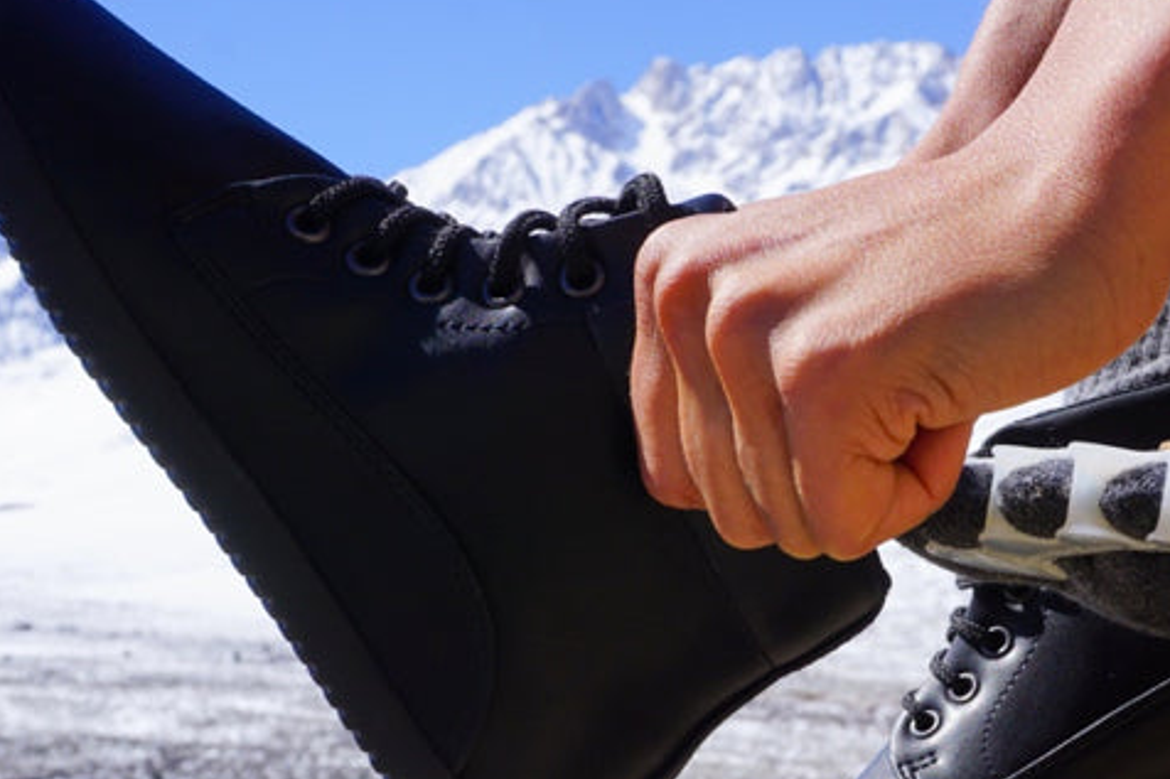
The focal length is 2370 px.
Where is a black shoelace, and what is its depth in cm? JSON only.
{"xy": [458, 237], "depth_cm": 63.1}
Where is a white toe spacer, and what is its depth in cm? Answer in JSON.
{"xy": [1082, 509], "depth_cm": 52.9}
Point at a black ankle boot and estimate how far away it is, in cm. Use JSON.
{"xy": [379, 428], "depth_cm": 60.9}
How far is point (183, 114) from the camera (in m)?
0.64
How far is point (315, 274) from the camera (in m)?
0.62
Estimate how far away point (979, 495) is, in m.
0.53
